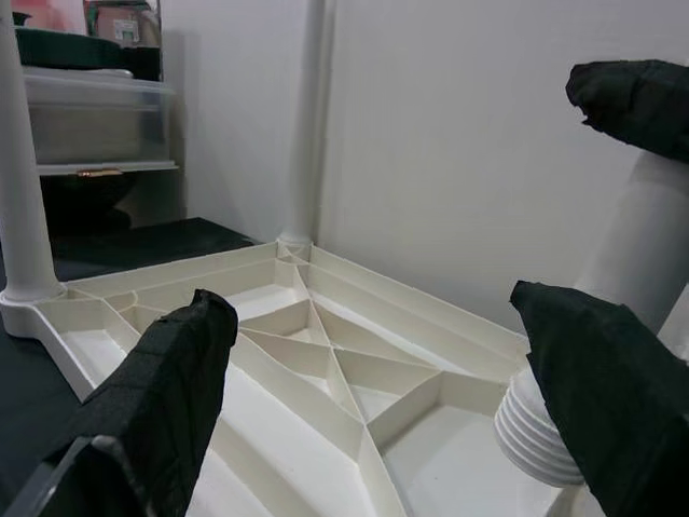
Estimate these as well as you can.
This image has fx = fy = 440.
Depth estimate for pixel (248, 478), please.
24.8 centimeters.
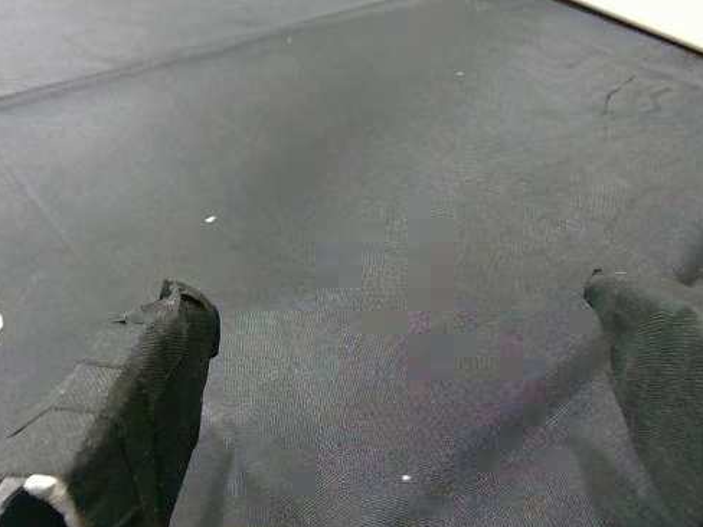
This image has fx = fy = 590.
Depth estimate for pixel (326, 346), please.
15.0 centimeters.
